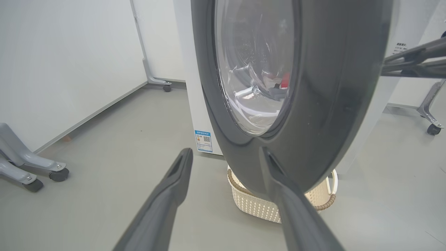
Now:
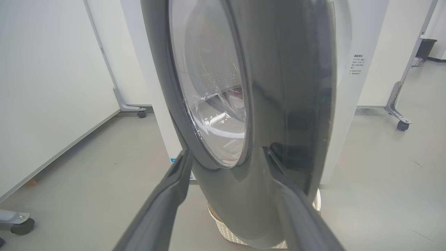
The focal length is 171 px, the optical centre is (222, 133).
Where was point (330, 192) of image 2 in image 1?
[346, 183]
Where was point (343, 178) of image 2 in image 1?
[360, 172]
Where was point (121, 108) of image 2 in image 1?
[148, 80]
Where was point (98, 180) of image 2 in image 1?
[125, 143]
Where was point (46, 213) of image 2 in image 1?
[79, 166]
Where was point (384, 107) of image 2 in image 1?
[416, 108]
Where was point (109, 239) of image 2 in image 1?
[134, 194]
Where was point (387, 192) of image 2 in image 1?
[405, 192]
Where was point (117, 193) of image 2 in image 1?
[142, 156]
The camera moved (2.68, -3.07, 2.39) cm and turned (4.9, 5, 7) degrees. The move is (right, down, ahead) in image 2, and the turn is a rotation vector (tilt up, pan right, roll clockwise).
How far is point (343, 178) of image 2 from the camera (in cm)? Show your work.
Match in image 1: (360, 172)
Lens distortion: small
Without the rotation = (360, 172) rotated by (-4.9, -5, -7) degrees = (343, 169)
Disparity in y = 169 - 178 = -9 px, too small to triangulate
Estimated depth ≈ 67.1 cm
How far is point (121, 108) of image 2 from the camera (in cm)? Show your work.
Match in image 1: (148, 80)
Lens distortion: small
Without the rotation = (148, 80) rotated by (-4.9, -5, -7) degrees = (126, 104)
Disparity in x = 126 - 121 = 5 px, too small to triangulate
Estimated depth ≈ 125.2 cm
